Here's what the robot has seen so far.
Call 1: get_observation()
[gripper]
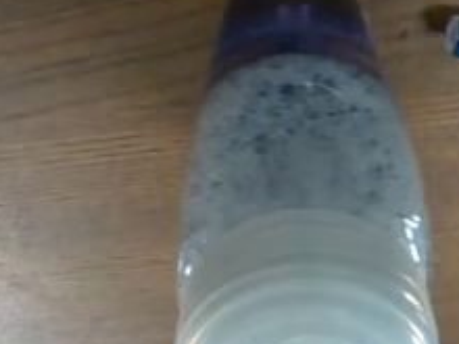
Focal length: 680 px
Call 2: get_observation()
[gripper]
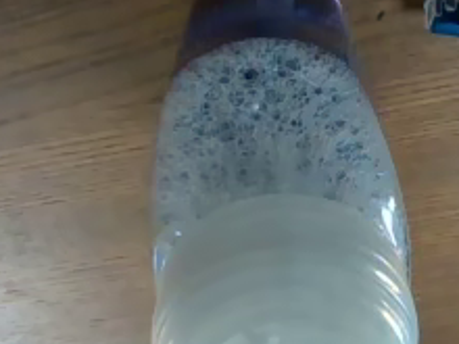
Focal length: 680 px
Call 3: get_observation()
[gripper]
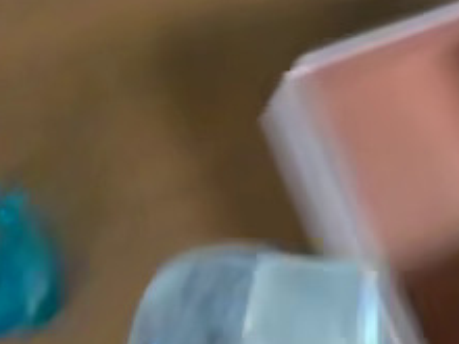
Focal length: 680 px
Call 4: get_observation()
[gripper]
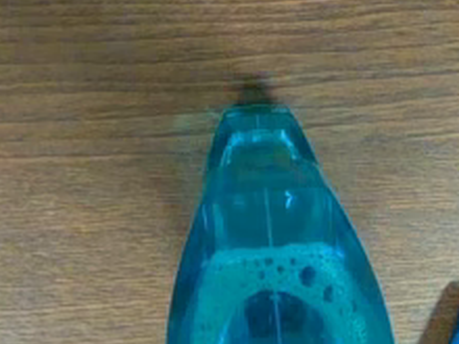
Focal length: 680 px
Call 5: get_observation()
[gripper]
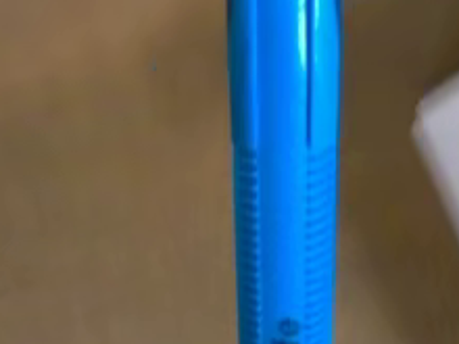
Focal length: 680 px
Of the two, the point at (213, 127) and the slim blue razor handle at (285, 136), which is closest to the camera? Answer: In the comparison between the point at (213, 127) and the slim blue razor handle at (285, 136), the closer to the camera is the slim blue razor handle at (285, 136).
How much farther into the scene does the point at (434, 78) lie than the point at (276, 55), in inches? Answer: From the viewpoint, the point at (434, 78) is farther than the point at (276, 55) by approximately 10.2 inches.
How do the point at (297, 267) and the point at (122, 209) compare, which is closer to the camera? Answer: Looking at the point at (297, 267) and the point at (122, 209), what sits nearer the lens is the point at (297, 267).
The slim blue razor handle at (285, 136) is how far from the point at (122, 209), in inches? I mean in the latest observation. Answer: The vector from the point at (122, 209) to the slim blue razor handle at (285, 136) has a length of 10.7 inches.
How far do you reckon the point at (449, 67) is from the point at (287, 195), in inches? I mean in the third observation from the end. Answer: The real-world distance between the point at (449, 67) and the point at (287, 195) is approximately 6.1 inches.
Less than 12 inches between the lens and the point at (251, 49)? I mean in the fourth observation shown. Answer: yes
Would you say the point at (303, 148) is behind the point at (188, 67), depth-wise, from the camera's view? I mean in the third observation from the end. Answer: no
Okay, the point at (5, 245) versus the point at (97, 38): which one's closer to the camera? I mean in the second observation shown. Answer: From the camera's viewpoint, the closer of the point at (5, 245) and the point at (97, 38) is the point at (97, 38).
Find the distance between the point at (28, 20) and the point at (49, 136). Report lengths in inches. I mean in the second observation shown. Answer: The point at (28, 20) and the point at (49, 136) are 1.5 inches apart.
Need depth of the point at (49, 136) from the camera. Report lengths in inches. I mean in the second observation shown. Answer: The distance from the camera to the point at (49, 136) is 9.0 inches.
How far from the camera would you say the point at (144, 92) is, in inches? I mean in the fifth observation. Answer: The point at (144, 92) lies at roughly 13.1 inches from the camera.
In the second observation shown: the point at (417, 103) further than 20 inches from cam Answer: no
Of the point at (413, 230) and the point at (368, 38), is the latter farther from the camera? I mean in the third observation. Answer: no
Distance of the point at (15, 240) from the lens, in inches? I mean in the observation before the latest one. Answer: Along the camera's viewing axis, the point at (15, 240) is 9.6 inches out.
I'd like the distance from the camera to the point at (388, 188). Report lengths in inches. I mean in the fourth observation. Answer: Seen from the camera, the point at (388, 188) lies at a depth of 9.3 inches.
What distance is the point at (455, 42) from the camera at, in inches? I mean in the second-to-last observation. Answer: The point at (455, 42) lies at roughly 8.9 inches from the camera.
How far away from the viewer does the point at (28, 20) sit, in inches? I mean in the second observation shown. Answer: The point at (28, 20) sits 8.2 inches from the camera.
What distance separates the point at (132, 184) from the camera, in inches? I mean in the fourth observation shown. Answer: Seen from the camera, the point at (132, 184) lies at a depth of 9.4 inches.
